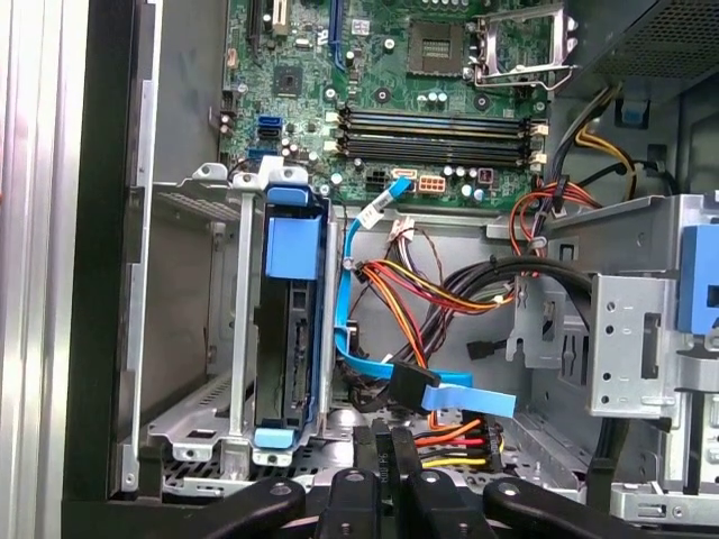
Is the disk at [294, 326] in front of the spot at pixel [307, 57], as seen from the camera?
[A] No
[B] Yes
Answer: B
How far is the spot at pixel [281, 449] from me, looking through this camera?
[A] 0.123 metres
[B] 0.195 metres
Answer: B
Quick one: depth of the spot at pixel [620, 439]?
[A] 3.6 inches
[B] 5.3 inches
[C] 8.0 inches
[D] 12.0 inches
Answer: C
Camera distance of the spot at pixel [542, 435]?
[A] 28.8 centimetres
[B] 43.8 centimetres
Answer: A
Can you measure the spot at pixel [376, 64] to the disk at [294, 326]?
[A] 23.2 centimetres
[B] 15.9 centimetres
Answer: A
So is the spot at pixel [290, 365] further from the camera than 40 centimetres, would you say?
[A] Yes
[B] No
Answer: B
